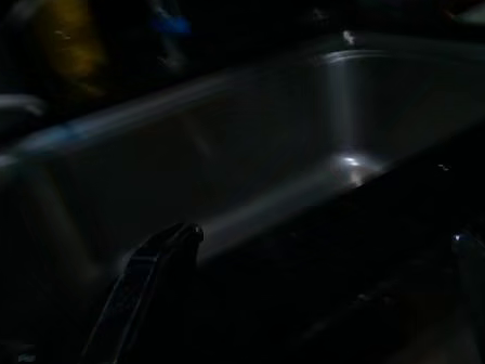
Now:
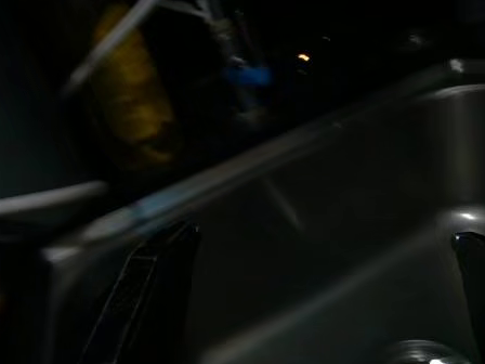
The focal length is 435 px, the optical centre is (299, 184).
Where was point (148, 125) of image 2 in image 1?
[80, 61]
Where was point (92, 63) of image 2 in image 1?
[34, 0]
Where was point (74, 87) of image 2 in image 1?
[17, 18]
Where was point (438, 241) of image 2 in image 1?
[327, 178]
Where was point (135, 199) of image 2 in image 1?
[68, 120]
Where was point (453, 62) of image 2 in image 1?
[345, 33]
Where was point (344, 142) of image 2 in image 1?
[250, 88]
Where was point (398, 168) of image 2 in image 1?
[295, 115]
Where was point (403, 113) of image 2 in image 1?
[300, 69]
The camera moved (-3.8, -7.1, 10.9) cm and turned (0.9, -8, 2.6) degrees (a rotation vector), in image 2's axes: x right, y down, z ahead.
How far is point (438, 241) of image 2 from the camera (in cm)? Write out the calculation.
Same point in image 1: (327, 178)
Lens distortion: small
With the camera's turn undone = (327, 178) rotated by (-0.9, 8, -2.6) degrees = (389, 182)
Parallax in y = 182 - 241 = -59 px
Pixels from centre = 182 - 184 = -2 px
Depth = (focal length · move down - pixels from centre · move ahead) / parallax = (435 · (-7.1) - (-2) · 10.9) / (-59) = (-3088.5 - (-21.8)) / (-59) = -3066.7 / (-59) = 52.0 cm
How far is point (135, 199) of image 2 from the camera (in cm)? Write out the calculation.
Same point in image 1: (68, 120)
Lens distortion: small
With the camera's turn undone = (68, 120) rotated by (-0.9, 8, -2.6) degrees = (139, 139)
Parallax in y = 139 - 199 = -60 px
Pixels from centre = 139 - 184 = -45 px
Depth = (focal length · move down - pixels from centre · move ahead) / parallax = (435 · (-7.1) - (-45) · 10.9) / (-60) = (-3088.5 - (-490.5)) / (-60) = -2598 / (-60) = 43.3 cm
